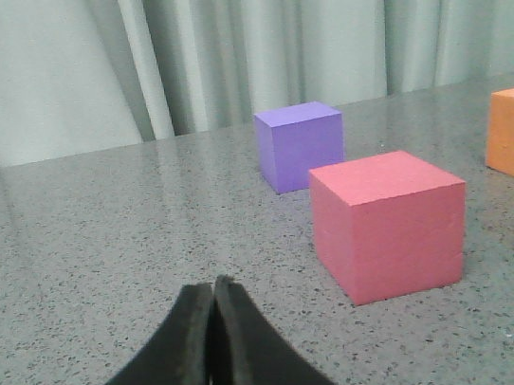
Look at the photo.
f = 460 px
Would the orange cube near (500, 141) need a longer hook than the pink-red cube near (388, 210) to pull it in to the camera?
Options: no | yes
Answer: yes
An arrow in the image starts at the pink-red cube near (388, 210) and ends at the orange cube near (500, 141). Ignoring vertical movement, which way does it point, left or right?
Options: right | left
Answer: right
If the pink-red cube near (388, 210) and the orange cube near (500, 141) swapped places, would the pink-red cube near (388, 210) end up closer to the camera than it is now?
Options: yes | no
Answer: no
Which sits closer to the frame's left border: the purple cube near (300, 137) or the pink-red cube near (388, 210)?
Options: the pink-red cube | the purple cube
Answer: the purple cube
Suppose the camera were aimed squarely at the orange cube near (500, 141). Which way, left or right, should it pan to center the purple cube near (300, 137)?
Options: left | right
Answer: left
